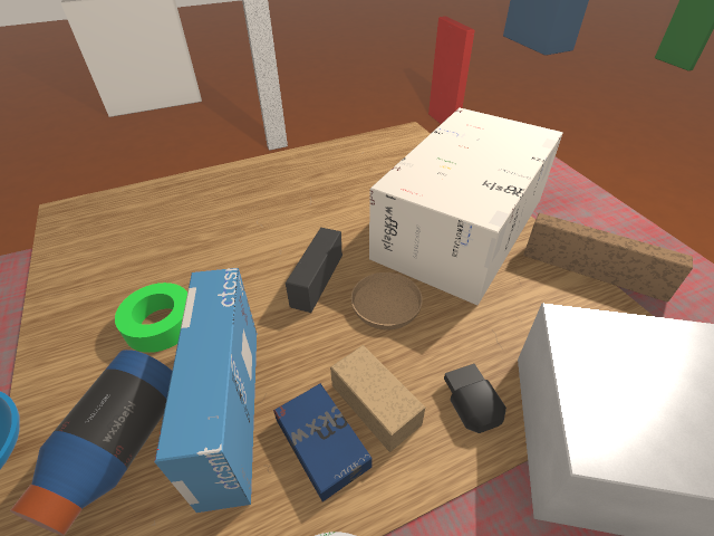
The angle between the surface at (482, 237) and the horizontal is 90°.
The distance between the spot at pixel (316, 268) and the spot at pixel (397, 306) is 0.07m.
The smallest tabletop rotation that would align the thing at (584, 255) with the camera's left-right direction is 30°.
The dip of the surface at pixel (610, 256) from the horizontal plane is 90°.
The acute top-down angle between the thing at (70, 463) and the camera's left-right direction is 73°.
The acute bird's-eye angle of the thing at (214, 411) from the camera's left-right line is 82°.
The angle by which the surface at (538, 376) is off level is 90°.
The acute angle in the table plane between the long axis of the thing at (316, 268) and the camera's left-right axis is 71°.
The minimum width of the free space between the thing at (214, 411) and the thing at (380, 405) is 0.05m.
